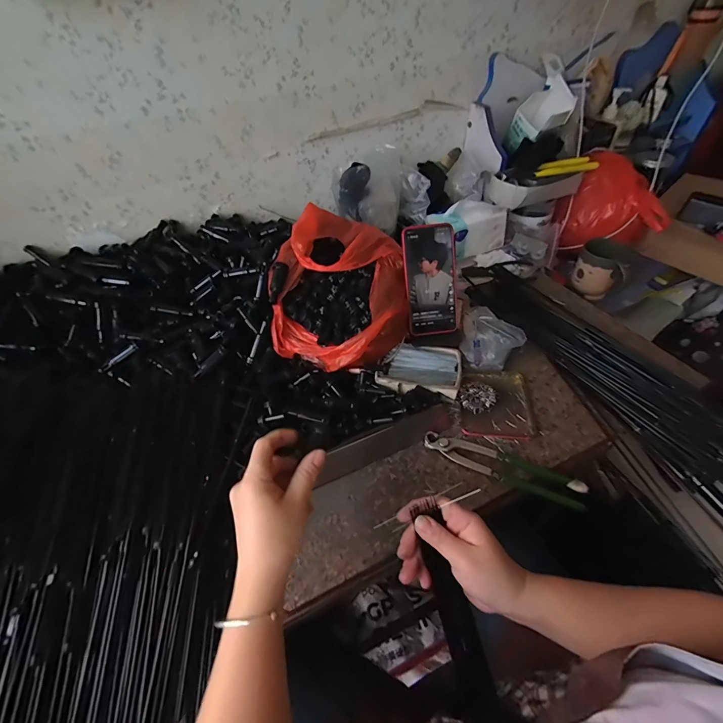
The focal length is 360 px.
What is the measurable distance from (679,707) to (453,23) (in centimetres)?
97.7

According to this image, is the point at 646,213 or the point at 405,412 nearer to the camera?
the point at 405,412

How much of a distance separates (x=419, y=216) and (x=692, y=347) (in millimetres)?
978

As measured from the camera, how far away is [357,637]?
97.9 cm

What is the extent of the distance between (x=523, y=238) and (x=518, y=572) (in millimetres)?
665

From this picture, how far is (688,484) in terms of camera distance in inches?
17.56

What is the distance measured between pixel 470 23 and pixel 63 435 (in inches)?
39.02

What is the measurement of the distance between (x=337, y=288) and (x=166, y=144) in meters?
0.397

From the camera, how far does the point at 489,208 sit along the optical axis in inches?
28.44

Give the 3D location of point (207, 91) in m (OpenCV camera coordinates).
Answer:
(-0.254, -0.444, 0.586)

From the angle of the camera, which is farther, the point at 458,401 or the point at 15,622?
the point at 458,401

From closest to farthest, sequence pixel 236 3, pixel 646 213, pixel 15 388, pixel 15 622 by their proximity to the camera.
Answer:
pixel 15 622 < pixel 15 388 < pixel 236 3 < pixel 646 213

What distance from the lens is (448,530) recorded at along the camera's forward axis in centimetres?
34.1

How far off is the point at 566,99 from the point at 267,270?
744 millimetres

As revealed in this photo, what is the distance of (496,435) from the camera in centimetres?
50.7

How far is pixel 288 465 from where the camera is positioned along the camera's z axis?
1.140 ft

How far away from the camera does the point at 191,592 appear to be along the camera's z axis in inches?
14.63

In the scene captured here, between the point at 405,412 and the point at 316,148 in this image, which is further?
the point at 316,148

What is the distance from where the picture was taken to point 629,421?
50.0 centimetres

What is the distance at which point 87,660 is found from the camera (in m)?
0.319

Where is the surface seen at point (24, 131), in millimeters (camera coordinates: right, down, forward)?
(-496, -338, 524)

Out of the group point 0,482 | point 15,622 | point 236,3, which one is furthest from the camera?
point 236,3

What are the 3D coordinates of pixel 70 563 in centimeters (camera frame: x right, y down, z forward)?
(-29.0, 20.1, 35.4)
